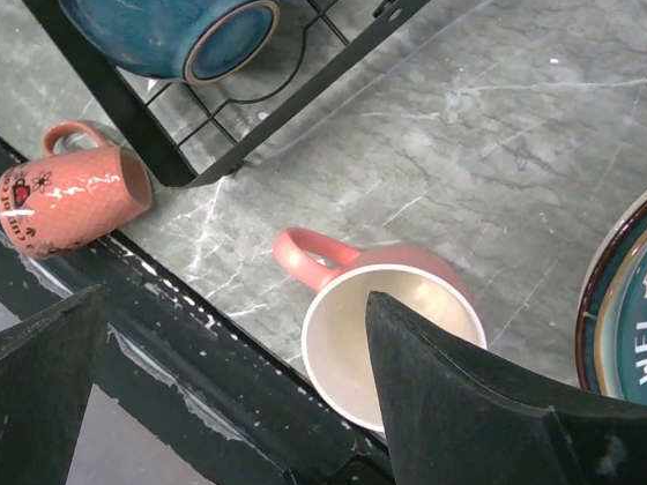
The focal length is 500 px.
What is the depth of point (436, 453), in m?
0.090
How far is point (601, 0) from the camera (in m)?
0.267
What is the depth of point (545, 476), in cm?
5.7
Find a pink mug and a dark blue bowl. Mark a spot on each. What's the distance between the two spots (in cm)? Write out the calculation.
Pink mug: pixel (401, 271), depth: about 23.4 cm
Dark blue bowl: pixel (177, 17), depth: about 22.8 cm
Gap in the image plane: about 15.6 cm
Depth gap = 23.4 - 22.8 = 0.6 cm
Straight-line distance = sqrt(gap in the image plane^2 + depth gap^2) = sqrt(15.6^2 + 0.6^2) = 15.6 cm
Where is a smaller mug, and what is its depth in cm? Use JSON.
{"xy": [75, 194], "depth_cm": 32.4}
